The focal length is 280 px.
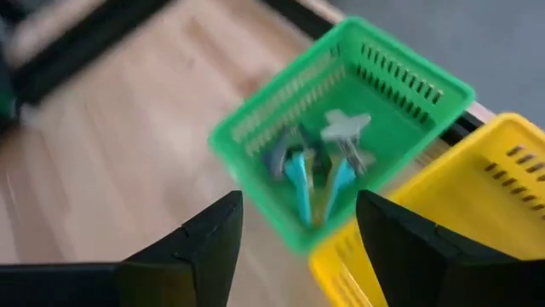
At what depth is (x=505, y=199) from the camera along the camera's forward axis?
192 mm

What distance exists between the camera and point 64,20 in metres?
0.439

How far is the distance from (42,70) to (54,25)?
0.342 ft

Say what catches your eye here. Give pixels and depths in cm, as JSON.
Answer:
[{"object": "green basket", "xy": [341, 145], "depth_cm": 21.8}]

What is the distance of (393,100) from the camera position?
237mm

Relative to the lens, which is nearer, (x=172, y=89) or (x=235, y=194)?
(x=235, y=194)

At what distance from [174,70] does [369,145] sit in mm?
249

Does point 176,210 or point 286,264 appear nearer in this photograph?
point 286,264

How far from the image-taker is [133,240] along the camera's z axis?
0.863 feet

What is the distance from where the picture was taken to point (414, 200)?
0.193 metres

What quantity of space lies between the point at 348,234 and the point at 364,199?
8.0 cm

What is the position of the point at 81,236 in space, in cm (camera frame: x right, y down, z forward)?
(-20.2, 8.5, 28.0)

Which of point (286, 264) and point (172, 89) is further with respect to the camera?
point (172, 89)

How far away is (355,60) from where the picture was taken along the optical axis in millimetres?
244

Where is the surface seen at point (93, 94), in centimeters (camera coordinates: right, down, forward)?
(-24.5, -7.9, 36.2)

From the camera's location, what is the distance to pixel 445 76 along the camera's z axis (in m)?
0.184

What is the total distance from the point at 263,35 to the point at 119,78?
199 millimetres

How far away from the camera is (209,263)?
0.068 m
